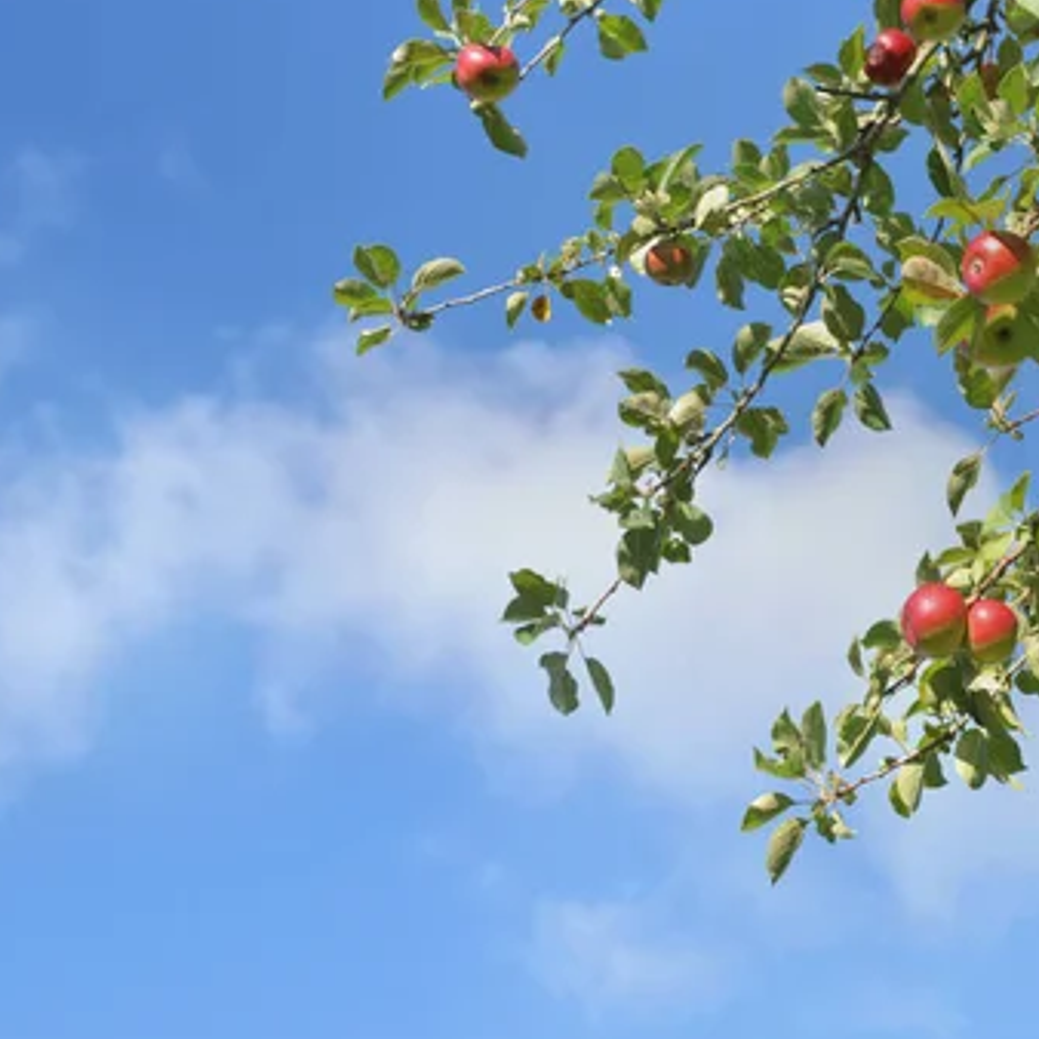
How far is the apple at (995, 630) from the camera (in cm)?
311.3
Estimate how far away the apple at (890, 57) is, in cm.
409.0
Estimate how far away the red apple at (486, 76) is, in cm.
423.0
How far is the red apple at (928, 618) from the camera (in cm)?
311.7
